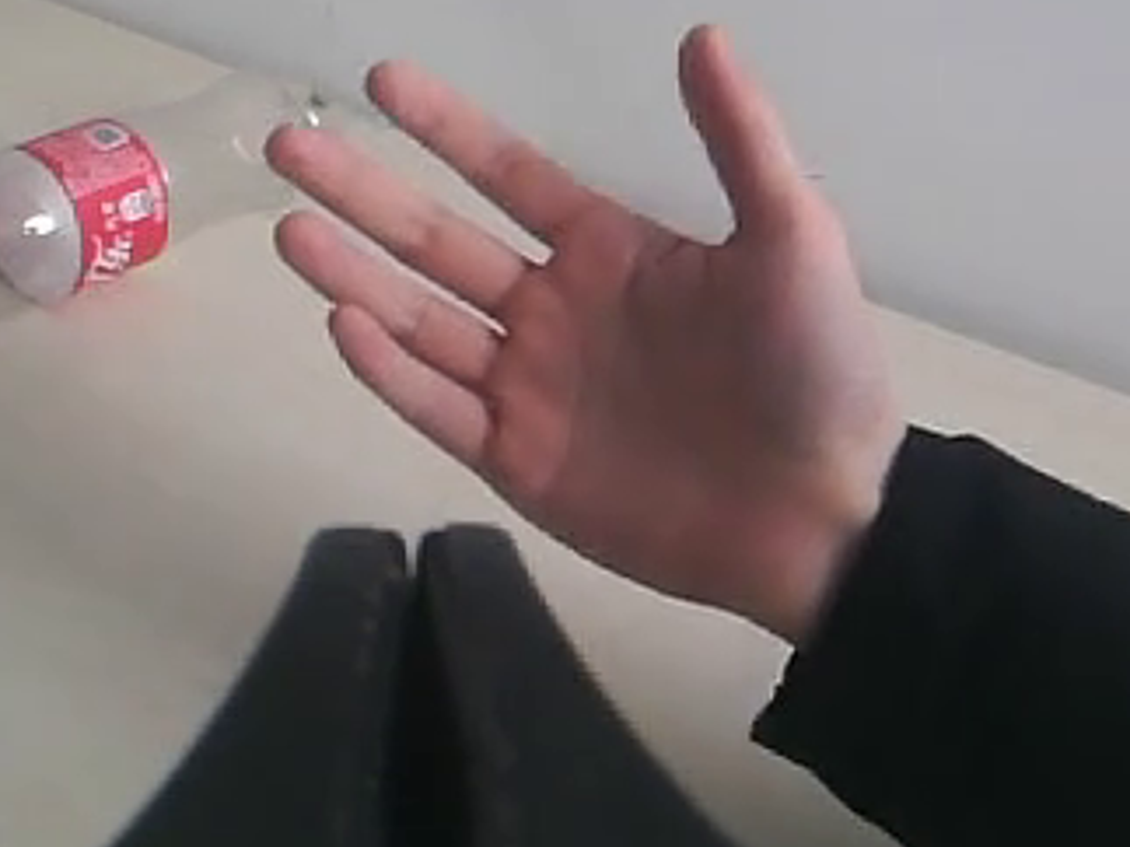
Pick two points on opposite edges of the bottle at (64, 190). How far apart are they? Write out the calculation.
Real size ≈ 6.0 cm
Edges: (45, 135), (99, 286)
Size in the image = √((99 - 45)² + (286 - 135)²) = 160 px
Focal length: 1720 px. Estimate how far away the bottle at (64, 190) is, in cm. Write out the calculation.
Distance = focal length · real size / size in the image = 1720 · 6.0 / 160 = 64.5 cm
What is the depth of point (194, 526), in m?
0.566
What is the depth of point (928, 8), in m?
0.695
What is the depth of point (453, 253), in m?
0.433
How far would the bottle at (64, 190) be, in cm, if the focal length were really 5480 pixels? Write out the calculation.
Distance = focal length · real size / size in the image = 5480 · 6.0 / 160 = 205.5 cm
